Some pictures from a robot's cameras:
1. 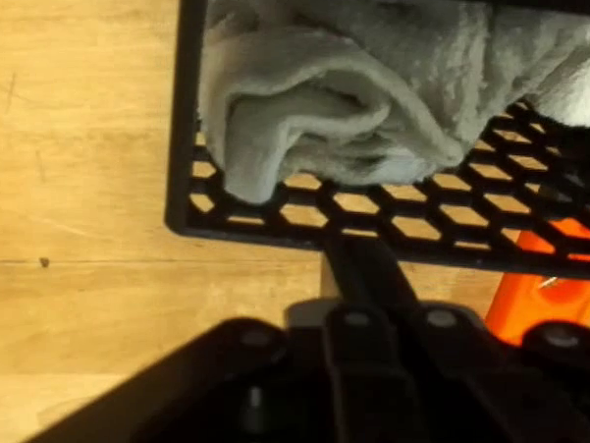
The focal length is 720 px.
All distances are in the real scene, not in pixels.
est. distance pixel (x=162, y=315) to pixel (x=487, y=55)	237 mm
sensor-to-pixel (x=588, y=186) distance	228 mm
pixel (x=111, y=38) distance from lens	285 mm
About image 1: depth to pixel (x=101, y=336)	380 mm
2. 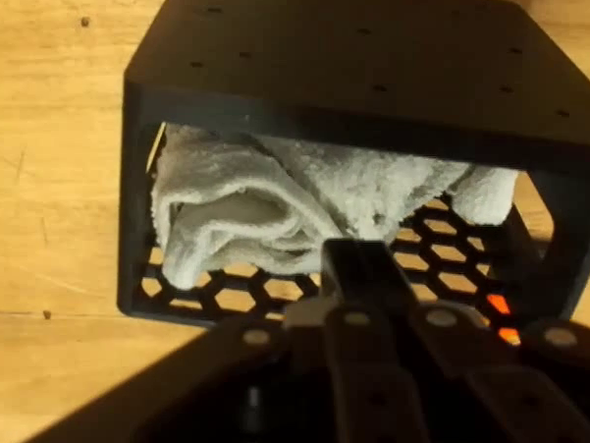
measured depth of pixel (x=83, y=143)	336 mm
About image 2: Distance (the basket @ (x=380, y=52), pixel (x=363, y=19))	32 mm
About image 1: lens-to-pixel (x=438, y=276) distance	369 mm
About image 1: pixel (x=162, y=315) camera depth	373 mm
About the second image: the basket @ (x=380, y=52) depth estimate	224 mm
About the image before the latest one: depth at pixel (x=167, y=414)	101 mm
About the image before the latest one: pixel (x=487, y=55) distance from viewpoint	189 mm
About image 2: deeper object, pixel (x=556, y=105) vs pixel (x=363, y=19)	pixel (x=363, y=19)
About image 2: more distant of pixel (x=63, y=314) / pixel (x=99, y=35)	pixel (x=63, y=314)
